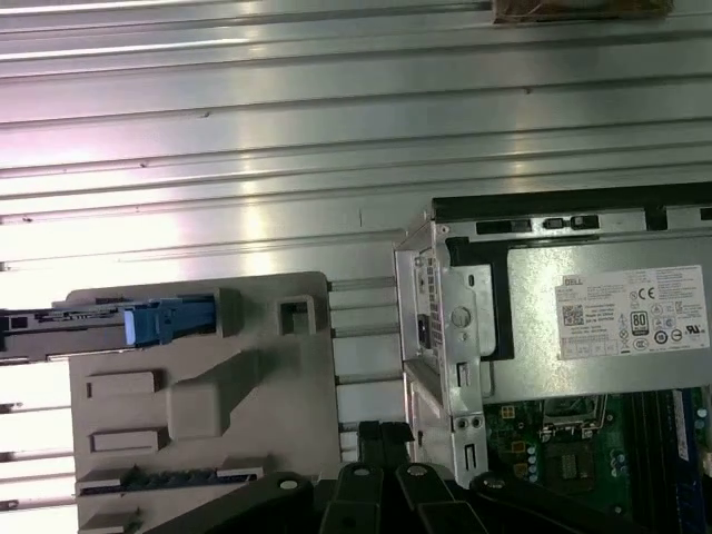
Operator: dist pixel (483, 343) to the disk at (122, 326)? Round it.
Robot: Around 18 cm, point to point.
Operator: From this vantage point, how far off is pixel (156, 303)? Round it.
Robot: It's 24 cm away.
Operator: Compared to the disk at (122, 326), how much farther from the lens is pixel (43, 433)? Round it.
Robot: Roughly 15 cm.
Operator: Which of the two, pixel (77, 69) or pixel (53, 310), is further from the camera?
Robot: Probably pixel (77, 69).
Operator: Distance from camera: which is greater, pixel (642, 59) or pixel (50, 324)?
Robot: That would be pixel (642, 59).
